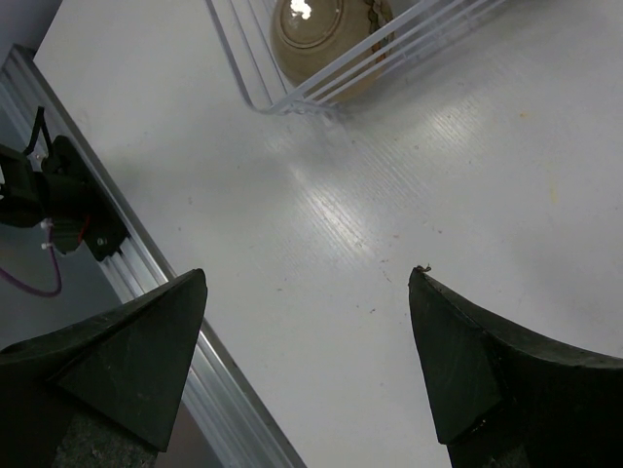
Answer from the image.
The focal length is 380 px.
* **camera depth of the spot at pixel (x=299, y=354):** 0.43 m
* **camera depth of the spot at pixel (x=308, y=104):** 0.34 m
* **camera depth of the spot at pixel (x=19, y=351):** 0.07 m
* **camera depth of the spot at pixel (x=66, y=325):** 0.60 m
* **camera depth of the spot at pixel (x=408, y=126):** 0.37 m
* **camera depth of the spot at pixel (x=360, y=221):** 0.39 m
* **the spot at pixel (x=366, y=293) depth (from camera):** 0.39 m
* **distance the spot at pixel (x=19, y=351) to the spot at pixel (x=408, y=126):** 0.35 m
